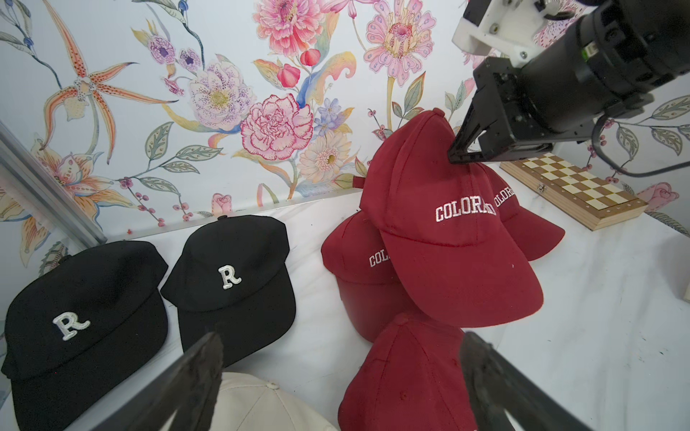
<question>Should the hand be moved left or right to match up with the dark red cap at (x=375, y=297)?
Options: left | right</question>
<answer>right</answer>
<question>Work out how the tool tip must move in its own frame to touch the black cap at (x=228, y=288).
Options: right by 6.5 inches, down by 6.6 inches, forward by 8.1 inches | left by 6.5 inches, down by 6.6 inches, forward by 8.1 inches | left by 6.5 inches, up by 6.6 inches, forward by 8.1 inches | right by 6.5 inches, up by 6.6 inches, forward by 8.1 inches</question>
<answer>left by 6.5 inches, down by 6.6 inches, forward by 8.1 inches</answer>
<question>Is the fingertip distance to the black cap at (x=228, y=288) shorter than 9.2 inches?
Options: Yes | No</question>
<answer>No</answer>
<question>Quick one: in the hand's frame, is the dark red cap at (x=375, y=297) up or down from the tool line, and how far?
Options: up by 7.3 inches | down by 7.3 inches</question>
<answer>down by 7.3 inches</answer>
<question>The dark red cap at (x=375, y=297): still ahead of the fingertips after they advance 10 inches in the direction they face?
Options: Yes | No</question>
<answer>No</answer>
